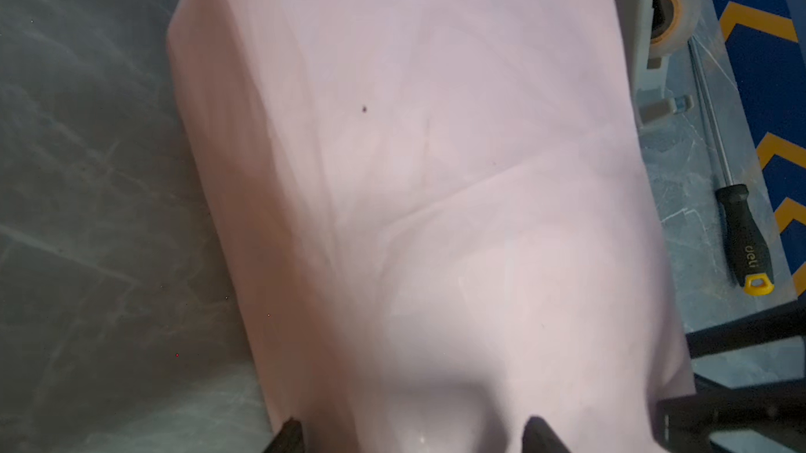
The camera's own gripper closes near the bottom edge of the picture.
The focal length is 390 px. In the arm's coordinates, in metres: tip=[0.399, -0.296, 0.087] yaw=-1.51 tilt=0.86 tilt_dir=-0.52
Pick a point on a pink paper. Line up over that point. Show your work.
Pink paper: at (405, 103)
Spot straight below the gripper: (413, 444)
Gap right in the image ≈ -0.014 m
Gap up in the image ≈ 0.073 m
Image right, in the arm's axes = (cos(yaw), sin(yaw)) = (cos(-1.51), sin(-1.51)) = (0.061, -0.998)
Image up, in the arm's axes = (-sin(yaw), cos(yaw)) = (0.998, 0.061)
Move = gap right × image right + gap up × image up = -0.014 × (0.061, -0.998) + 0.073 × (0.998, 0.061) = (0.072, 0.018) m
Target = tip + move = (0.399, -0.296) + (0.072, 0.018) = (0.471, -0.278) m
Distance to move = √(0.072² + 0.018²) = 0.074 m
Lined up to begin with (within 0.02 m)? 0.074 ≥ 0.02, so no
